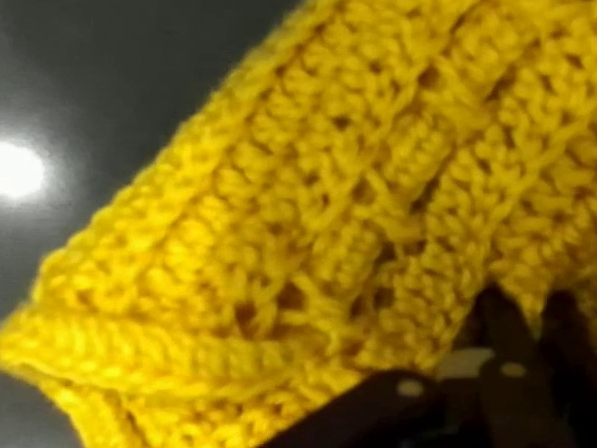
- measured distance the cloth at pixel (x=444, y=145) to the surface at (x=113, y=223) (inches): 2.5
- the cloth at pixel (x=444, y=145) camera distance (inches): 5.3
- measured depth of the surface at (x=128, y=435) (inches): 5.6
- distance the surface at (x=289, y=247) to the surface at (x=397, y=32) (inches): 1.7
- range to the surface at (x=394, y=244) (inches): 5.5
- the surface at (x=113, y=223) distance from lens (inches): 5.5
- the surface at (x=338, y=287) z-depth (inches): 5.5
